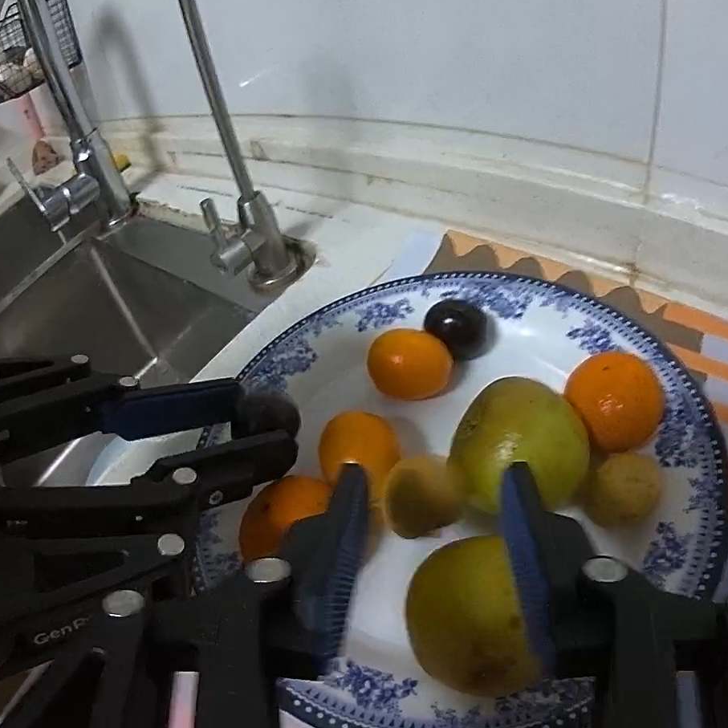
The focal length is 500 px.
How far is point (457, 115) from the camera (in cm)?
28.0
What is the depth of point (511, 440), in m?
0.152
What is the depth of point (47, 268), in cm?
41.1
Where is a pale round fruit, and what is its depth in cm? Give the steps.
Position in the image: (424, 494)
Endpoints: (385, 501), (464, 490)
Apparent span = √((464 − 385)² + (501 − 490)²) = 80 px
True span ≈ 2.6 cm
Distance = focal length × true span / apparent span = 500 × 2.6 / 80 = 16.2 cm
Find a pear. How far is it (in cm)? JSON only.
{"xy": [476, 615], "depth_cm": 11.2}
